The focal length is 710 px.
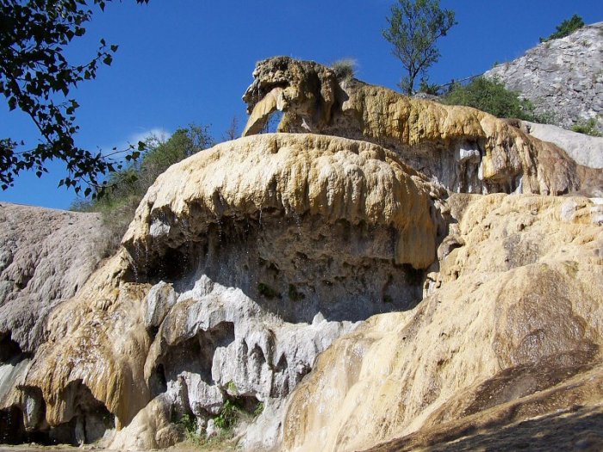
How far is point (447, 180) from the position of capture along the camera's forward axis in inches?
782

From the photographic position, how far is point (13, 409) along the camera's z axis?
57.4 feet

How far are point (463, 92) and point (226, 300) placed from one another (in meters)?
22.3

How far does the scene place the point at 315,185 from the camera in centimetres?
1379

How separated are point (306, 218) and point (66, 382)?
21.6 ft

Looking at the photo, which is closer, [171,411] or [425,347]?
[425,347]

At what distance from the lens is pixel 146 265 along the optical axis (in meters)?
17.4

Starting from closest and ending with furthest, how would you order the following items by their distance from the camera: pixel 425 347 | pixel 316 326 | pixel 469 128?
pixel 425 347 → pixel 316 326 → pixel 469 128

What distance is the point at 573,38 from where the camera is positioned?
41.7 metres

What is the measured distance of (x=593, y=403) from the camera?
6562 millimetres

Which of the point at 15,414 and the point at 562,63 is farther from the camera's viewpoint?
the point at 562,63

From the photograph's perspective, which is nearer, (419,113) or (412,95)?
(419,113)

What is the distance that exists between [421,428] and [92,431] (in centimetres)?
1020

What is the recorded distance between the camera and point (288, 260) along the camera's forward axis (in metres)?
15.1

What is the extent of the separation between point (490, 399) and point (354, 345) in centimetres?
510

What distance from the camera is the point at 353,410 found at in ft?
36.1

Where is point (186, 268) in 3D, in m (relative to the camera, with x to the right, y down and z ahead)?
(-2.72, 1.00, 16.84)

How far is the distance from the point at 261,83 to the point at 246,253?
6.22m

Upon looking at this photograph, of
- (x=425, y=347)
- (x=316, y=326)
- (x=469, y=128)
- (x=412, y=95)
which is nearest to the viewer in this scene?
(x=425, y=347)

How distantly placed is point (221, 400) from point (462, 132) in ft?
32.3

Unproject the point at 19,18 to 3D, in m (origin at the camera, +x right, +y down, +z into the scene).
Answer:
(-2.66, -1.96, 6.71)

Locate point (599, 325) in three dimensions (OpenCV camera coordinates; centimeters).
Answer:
(375, 126, 898)

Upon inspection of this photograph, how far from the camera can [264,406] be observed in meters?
14.6
